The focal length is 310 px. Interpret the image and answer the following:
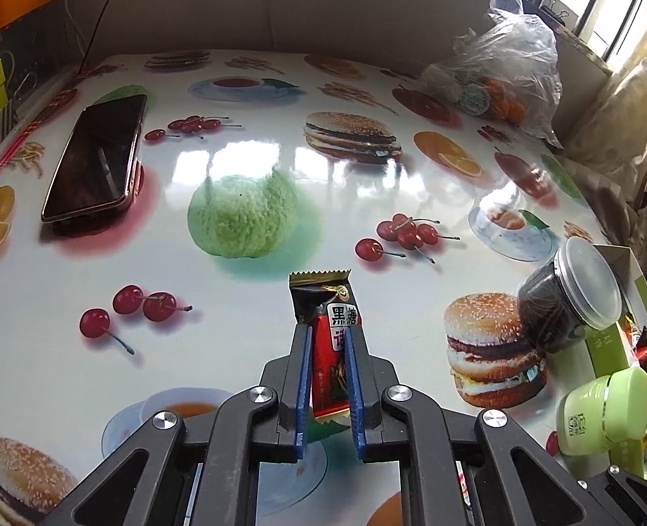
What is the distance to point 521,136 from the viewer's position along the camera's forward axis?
385mm

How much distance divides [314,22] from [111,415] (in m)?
0.511

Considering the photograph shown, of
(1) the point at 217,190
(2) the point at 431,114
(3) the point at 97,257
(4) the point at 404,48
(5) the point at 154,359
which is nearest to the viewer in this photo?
(5) the point at 154,359

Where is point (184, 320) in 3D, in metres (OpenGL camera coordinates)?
(-0.073, -0.030, -0.150)

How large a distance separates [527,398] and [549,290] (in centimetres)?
7.3

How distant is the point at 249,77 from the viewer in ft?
1.006

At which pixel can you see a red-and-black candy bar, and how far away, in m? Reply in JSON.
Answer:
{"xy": [330, 351], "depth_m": 0.117}

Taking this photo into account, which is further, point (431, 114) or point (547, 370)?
point (431, 114)

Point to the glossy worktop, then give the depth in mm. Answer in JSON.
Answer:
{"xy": [247, 169], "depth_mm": 219}

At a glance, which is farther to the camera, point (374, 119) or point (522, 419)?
point (374, 119)

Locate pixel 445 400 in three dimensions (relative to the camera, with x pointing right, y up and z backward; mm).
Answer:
(68, -77, -152)

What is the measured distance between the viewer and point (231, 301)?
16.2 centimetres

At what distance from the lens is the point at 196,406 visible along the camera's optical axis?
128 mm

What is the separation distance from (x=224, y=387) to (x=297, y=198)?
0.133 m

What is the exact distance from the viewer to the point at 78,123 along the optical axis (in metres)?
0.205

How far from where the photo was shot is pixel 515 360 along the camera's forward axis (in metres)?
0.173

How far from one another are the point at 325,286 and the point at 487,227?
183 millimetres

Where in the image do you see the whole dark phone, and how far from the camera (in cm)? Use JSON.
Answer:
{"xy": [98, 159], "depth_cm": 18.6}

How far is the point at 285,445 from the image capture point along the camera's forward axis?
0.066m

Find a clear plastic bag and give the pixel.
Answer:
(504, 68)

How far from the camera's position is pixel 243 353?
0.149 m
